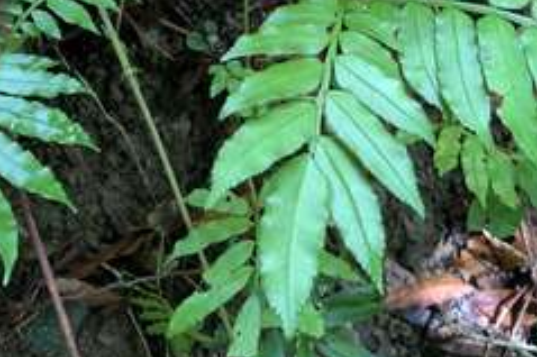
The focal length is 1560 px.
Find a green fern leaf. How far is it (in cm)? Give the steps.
Position in the image: (293, 236)
Edges: (286, 335), (302, 156)
Apparent span = √((302 − 286)² + (335 − 156)²) = 180 px
Actual span ≈ 10.0 cm
Distance = focal length × actual span / apparent span = 1560 × 10.0 / 180 = 86.7 cm
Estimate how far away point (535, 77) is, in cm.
95.4
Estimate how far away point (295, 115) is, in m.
0.911
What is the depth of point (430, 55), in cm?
96.8
